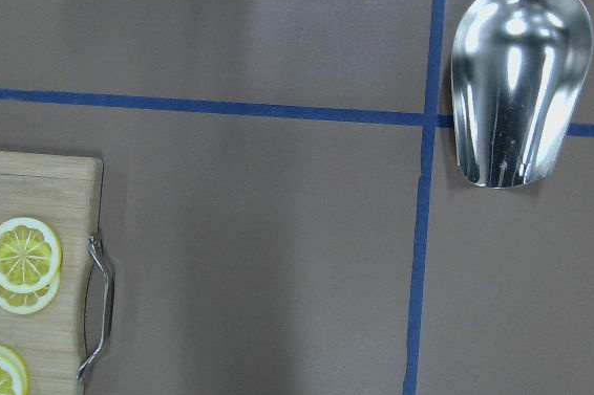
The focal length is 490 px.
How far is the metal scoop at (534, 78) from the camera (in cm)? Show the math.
Physical span ≈ 9.9 cm
Edge pixels: (452, 51), (579, 94)
Span in pixels = √((579 - 452)² + (94 - 51)²) = 134 px
Depth = focal length × physical span / span in pixels = 490 × 9.9 / 134 = 36.2 cm
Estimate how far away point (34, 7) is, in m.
0.41
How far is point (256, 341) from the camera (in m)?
0.39
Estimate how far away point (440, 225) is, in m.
0.38
